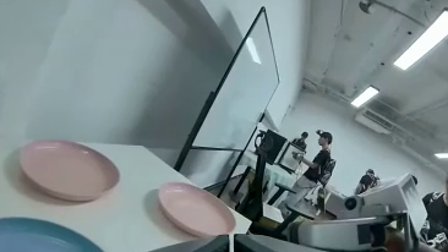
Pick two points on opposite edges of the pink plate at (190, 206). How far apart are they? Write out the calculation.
Actual size: about 25.1 cm
Edge pixels: (159, 192), (233, 229)
Size in pixels = sqrt((233 - 159)^2 + (229 - 192)^2) = 83 px
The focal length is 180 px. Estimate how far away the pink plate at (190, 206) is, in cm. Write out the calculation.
Depth = focal length * actual size / size in pixels = 180 * 25.1 / 83 = 54.4 cm
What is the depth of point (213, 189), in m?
2.737
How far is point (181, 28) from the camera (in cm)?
90.1
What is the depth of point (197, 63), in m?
1.169
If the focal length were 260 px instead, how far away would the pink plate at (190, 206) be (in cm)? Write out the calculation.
Depth = focal length * actual size / size in pixels = 260 * 25.1 / 83 = 78.6 cm
